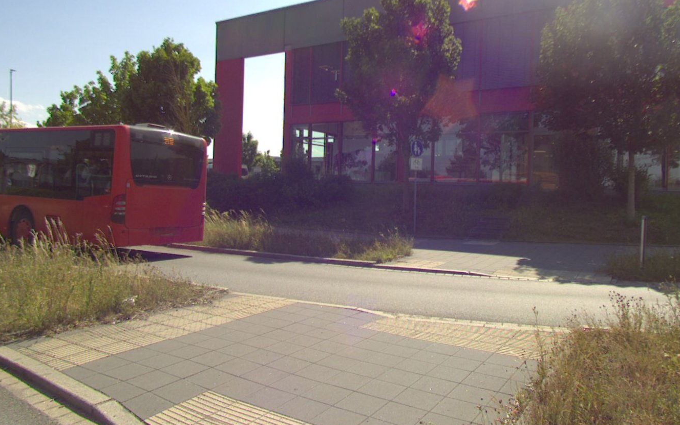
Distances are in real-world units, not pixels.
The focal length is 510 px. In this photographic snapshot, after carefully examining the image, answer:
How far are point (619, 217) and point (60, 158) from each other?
1667cm

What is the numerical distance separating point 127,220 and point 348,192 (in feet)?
43.5

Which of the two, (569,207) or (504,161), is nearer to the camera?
(569,207)

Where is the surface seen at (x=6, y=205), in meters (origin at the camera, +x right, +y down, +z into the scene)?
(-7.88, -0.17, 12.20)

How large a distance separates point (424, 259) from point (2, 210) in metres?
10.1

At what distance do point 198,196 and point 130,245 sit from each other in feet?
6.03

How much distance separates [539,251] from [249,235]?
767 cm

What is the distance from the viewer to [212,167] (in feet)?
37.8

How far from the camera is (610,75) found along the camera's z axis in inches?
555

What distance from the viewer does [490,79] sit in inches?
955

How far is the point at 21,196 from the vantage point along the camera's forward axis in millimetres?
11973

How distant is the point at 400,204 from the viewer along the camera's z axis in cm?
2150

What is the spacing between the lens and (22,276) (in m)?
6.88

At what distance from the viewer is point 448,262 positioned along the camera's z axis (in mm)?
11545

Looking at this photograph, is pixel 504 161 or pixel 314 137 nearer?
pixel 504 161

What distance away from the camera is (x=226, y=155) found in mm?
11998

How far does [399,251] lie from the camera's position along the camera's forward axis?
1220cm

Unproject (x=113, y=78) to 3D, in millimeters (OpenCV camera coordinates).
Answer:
(-12850, -7425, 28850)

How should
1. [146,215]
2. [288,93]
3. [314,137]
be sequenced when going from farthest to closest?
[314,137] → [288,93] → [146,215]

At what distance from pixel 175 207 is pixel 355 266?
157 inches

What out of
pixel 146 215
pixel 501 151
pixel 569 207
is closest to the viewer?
pixel 146 215

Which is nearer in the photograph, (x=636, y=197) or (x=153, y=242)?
(x=153, y=242)

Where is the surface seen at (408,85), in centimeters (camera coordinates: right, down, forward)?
(269, -487, 1983)
